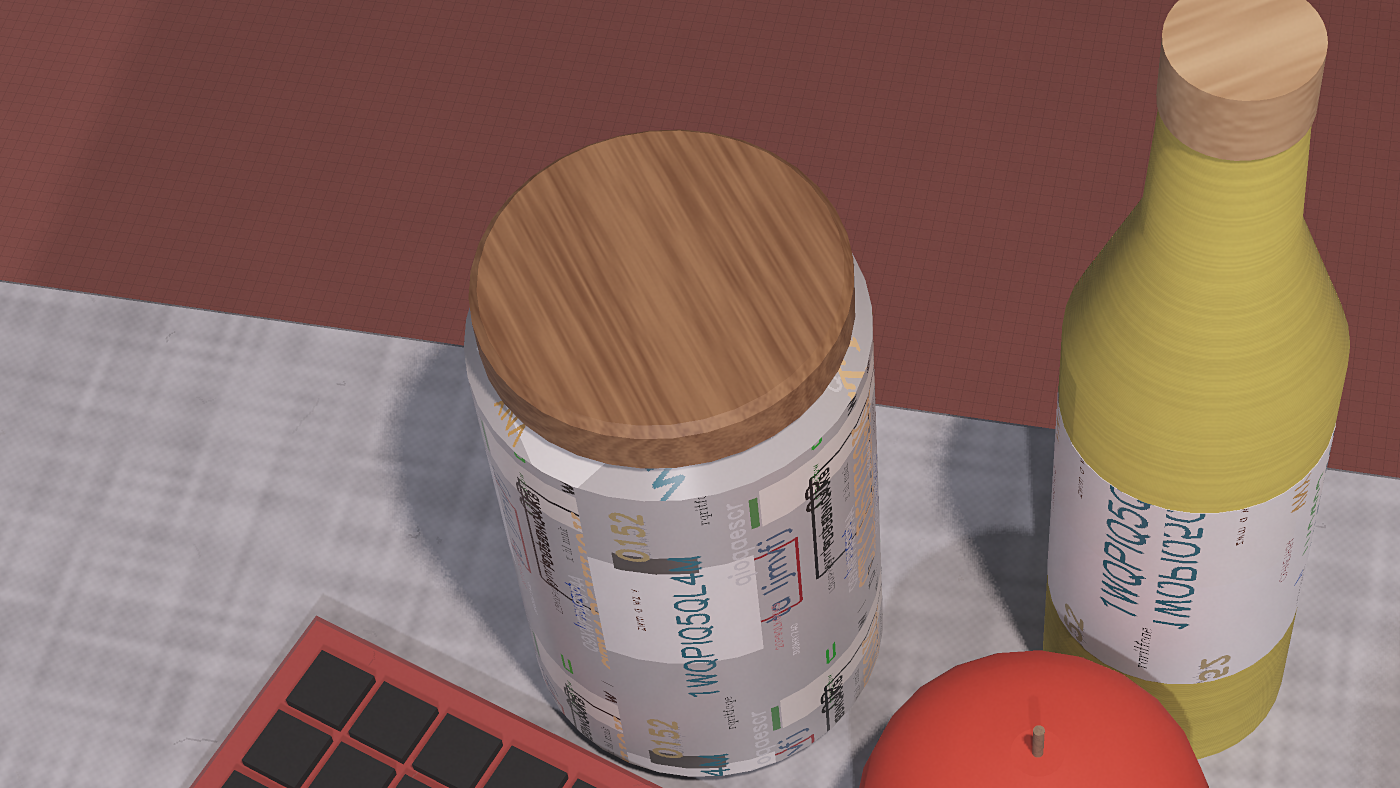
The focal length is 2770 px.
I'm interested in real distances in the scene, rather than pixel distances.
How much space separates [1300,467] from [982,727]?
9.0cm

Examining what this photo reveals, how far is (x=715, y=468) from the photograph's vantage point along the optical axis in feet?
1.889

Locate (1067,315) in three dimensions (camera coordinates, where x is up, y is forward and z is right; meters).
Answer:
(0.017, 0.586, 0.078)

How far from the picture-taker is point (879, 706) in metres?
0.695

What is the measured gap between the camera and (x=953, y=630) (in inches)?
27.78

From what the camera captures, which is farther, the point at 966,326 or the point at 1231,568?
the point at 966,326

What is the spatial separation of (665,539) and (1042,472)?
6.78 inches

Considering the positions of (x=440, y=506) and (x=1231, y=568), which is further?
(x=440, y=506)

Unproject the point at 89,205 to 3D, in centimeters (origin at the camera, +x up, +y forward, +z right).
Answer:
(12.9, 189.9, -41.9)

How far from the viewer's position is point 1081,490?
23.83 inches

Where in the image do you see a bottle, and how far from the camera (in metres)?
[1202, 384], 0.557 metres

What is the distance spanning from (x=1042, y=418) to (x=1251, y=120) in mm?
1247

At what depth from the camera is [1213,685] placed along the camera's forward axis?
0.649 m

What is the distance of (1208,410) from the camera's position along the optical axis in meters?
0.561

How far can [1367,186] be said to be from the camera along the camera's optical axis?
1.829 metres

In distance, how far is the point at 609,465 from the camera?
57.7cm

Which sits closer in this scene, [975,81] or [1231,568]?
[1231,568]

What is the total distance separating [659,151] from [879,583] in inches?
5.27
